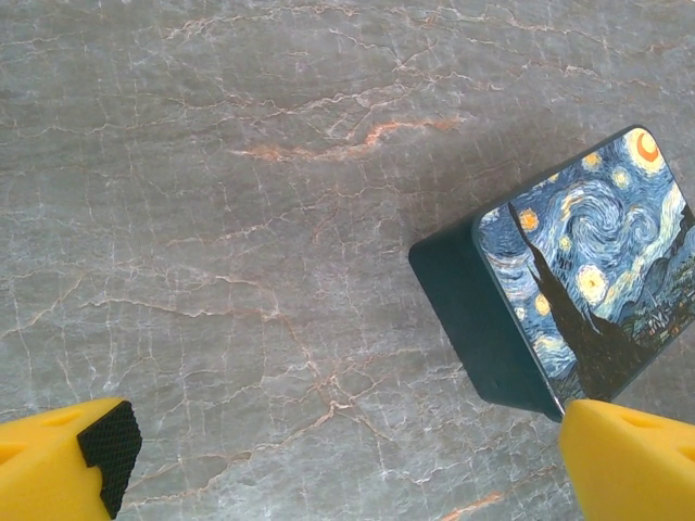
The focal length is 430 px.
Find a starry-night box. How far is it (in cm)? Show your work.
Pixel: (558, 288)
Edge pixels: (523, 188), (629, 381)
Apparent span = sqrt((629 - 523)**2 + (381 - 188)**2) = 220 px
Actual span ~ 12.7 cm
Depth = focal length * actual span / apparent span = 430 * 12.7 / 220 = 24.8 cm
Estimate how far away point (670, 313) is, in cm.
26.4
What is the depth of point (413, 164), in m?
0.31
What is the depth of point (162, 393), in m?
0.23
